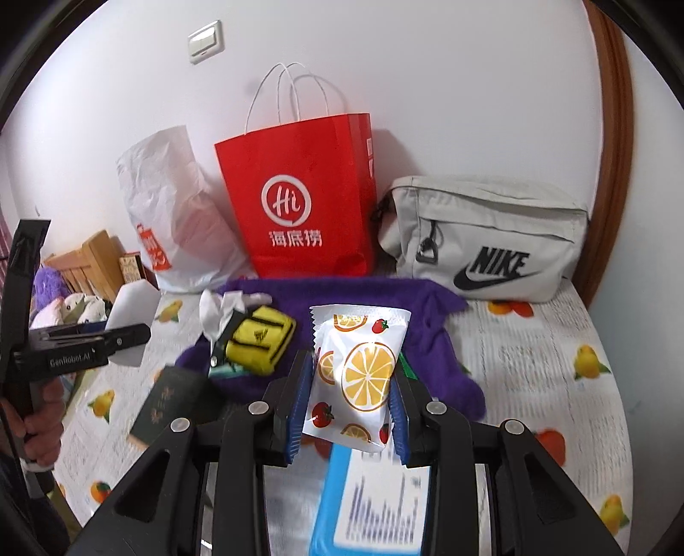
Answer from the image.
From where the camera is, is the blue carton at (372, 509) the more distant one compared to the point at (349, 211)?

No

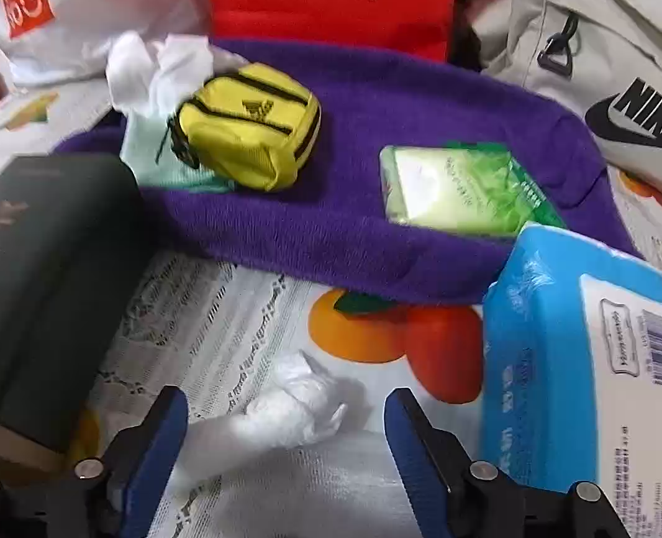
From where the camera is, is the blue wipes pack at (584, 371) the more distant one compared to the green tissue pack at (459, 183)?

No

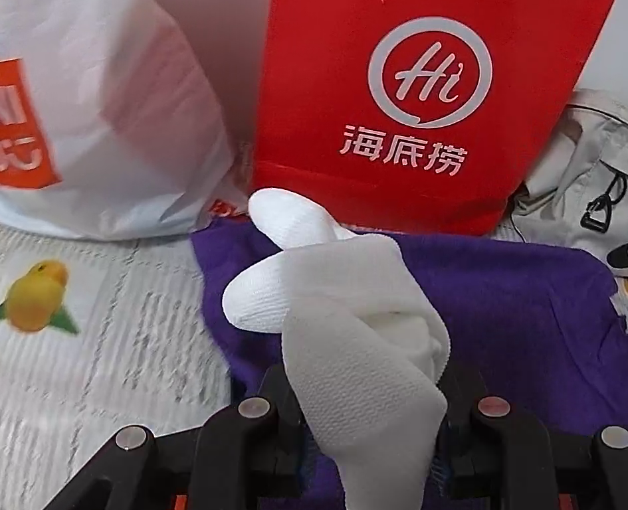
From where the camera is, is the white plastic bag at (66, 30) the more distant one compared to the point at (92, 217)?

No

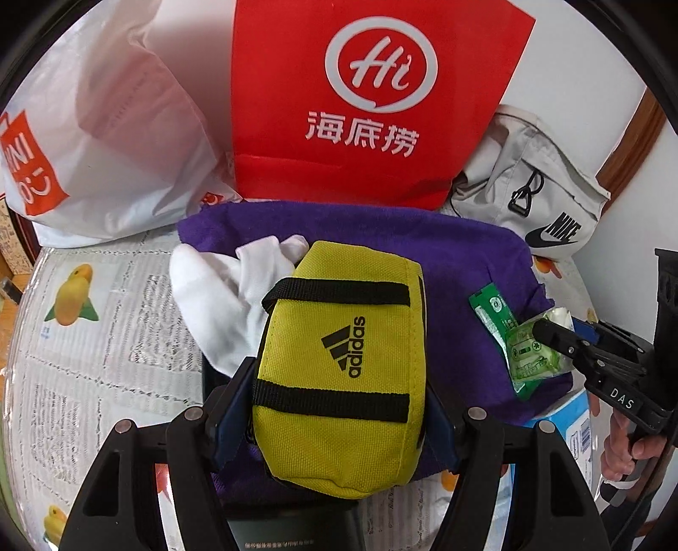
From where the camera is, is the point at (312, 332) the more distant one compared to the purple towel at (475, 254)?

No

